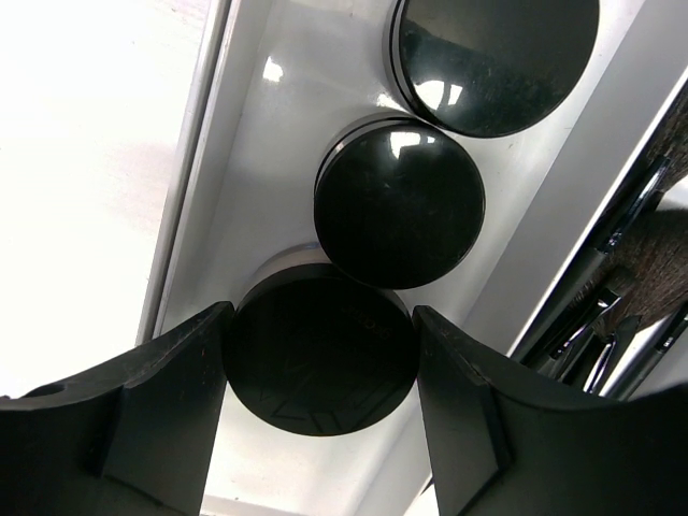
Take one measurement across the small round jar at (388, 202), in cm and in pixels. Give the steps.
Physical size ≈ 4.3 cm
Opposite edges: (314, 202), (484, 202)
Apparent size = 484 - 314 = 170 px
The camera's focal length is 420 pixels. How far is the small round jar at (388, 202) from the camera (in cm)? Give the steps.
Distance = focal length · physical size / apparent size = 420 · 4.3 / 170 = 10.6 cm
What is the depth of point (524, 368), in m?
0.09
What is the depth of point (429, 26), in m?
0.09
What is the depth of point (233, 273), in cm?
14.8
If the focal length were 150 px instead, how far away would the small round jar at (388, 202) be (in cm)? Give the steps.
Distance = focal length · physical size / apparent size = 150 · 4.3 / 170 = 3.8 cm
